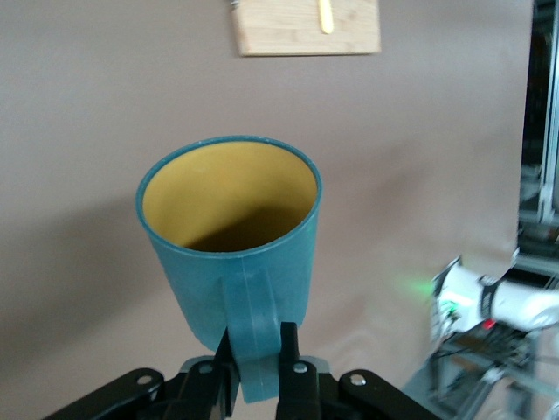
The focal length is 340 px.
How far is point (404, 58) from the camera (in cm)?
76.2
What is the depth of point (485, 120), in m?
1.110
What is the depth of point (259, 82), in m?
0.522
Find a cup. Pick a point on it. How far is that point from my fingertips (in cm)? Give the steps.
Where the fingertips would meet: pixel (260, 342), depth: about 16.4 cm
Cup: pixel (228, 206), depth: about 18.1 cm
Ahead = object depth - fingertip depth = 18.1 - 16.4 = 1.7 cm
Right of the fingertips: about -1.8 cm
Down from the fingertips: about -6.6 cm
Total distance = sqrt(ahead^2 + right^2 + down^2) = sqrt(1.7^2 + (-1.8)^2 + (-6.6)^2) = 7.0 cm
